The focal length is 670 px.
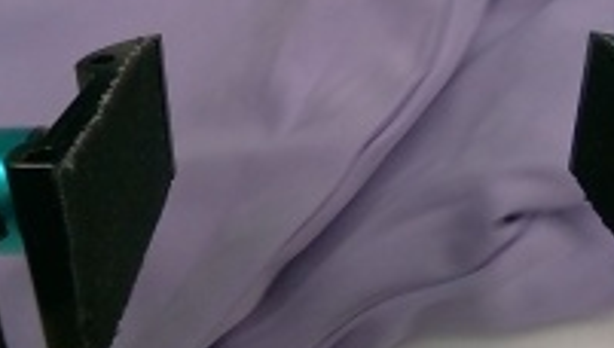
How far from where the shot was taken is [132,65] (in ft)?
0.30

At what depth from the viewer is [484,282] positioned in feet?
0.45

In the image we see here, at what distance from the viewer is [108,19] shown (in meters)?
0.19

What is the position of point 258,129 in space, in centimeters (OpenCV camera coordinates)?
(-1.2, -1.1, 16.3)

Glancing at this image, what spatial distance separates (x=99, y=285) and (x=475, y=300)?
8.2 cm

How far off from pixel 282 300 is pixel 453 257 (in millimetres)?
37

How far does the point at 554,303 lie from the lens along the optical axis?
0.445ft

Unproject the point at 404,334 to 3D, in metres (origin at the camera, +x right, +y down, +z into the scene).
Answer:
(0.019, 0.031, 0.134)

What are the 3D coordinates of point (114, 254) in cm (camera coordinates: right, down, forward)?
(-2.4, 1.0, 8.4)

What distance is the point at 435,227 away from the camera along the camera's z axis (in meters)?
0.14

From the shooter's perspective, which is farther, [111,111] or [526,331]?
[526,331]

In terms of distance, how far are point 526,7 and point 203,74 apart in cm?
9.3

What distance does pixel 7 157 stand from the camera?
0.07m

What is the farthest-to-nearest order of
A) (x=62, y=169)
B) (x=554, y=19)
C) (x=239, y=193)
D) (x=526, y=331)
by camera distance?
(x=554, y=19), (x=239, y=193), (x=526, y=331), (x=62, y=169)

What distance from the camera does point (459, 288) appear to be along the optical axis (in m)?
0.14

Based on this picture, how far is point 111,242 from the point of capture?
8.3cm

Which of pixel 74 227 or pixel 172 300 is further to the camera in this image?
pixel 172 300

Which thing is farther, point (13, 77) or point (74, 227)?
point (13, 77)

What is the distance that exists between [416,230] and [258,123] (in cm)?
4.7

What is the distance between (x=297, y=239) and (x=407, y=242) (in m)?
0.02

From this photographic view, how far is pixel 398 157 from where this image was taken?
0.16 metres

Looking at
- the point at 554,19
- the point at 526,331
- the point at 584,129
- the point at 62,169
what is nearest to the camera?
the point at 62,169

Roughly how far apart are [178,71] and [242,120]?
0.03 meters
